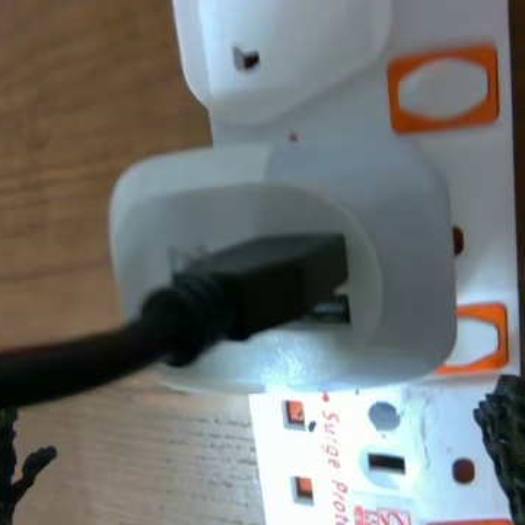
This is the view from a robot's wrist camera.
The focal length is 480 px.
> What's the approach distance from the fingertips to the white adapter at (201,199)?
Approx. 0.007 meters
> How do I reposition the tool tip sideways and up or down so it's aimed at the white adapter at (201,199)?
Left: 0.005 meters, up: 0.047 meters
